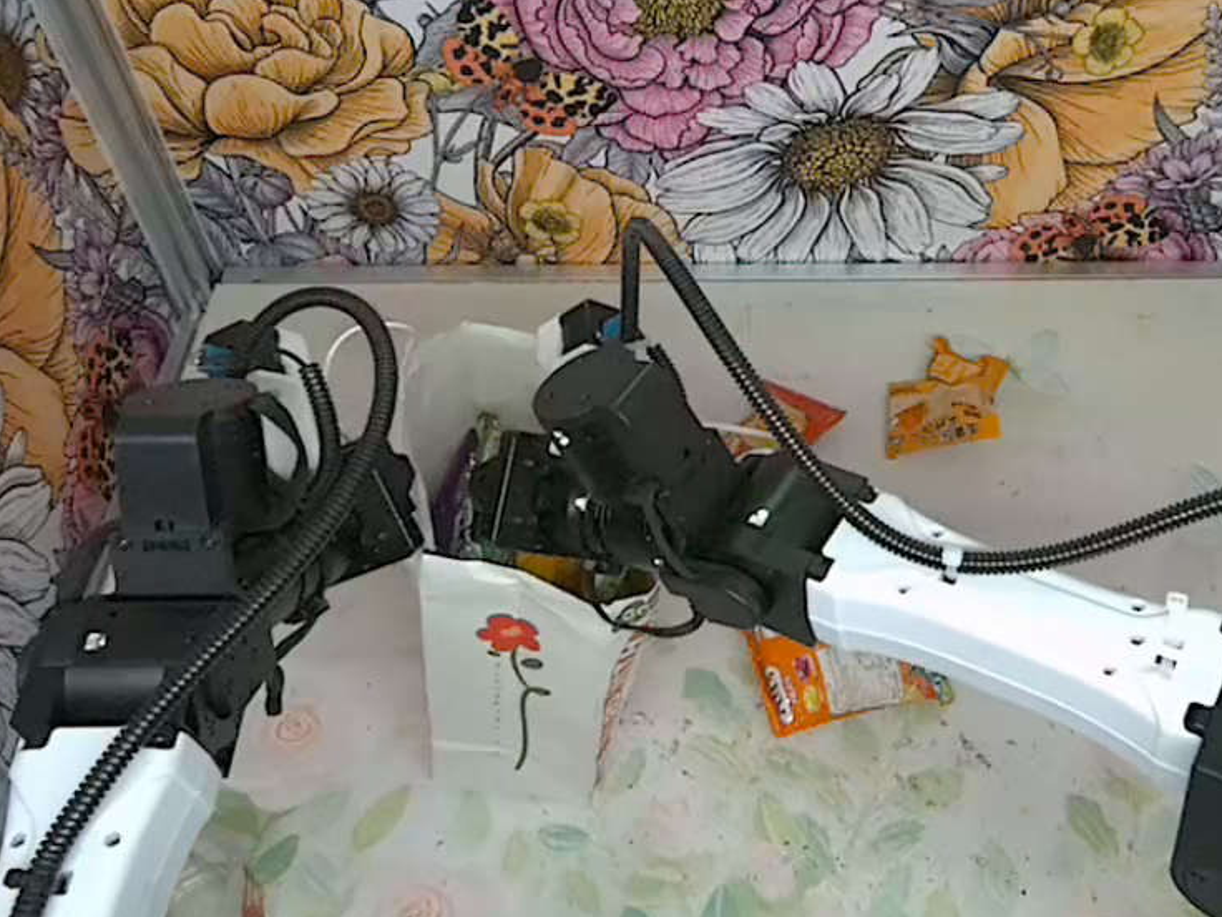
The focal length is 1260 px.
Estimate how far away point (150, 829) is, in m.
0.46
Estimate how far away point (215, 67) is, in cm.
108.0
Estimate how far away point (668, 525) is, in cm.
60.2
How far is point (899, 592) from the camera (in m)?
0.55
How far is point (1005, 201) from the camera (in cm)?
121.1
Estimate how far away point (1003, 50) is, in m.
1.08
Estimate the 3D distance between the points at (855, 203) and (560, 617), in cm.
61.7
